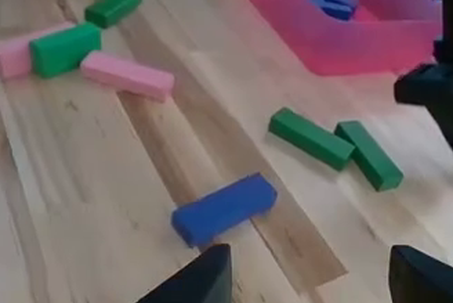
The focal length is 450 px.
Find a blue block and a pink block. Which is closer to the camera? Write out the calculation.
Blue block: pixel (241, 199), depth ≈ 31.4 cm
Pink block: pixel (109, 69), depth ≈ 37.9 cm
Comparison: 31.4 < 37.9
Answer: blue block
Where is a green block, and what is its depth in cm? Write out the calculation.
Pixel: (290, 125)
Edges: (272, 116), (348, 159)
Span in the image = sqrt((348 - 272)^2 + (159 - 116)^2) = 87 px
Real span ≈ 7.4 cm
Depth = focal length * real span / span in the image = 450 * 7.4 / 87 = 38.3 cm
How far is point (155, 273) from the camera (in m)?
0.274
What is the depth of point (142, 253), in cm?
28.1
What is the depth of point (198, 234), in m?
0.287
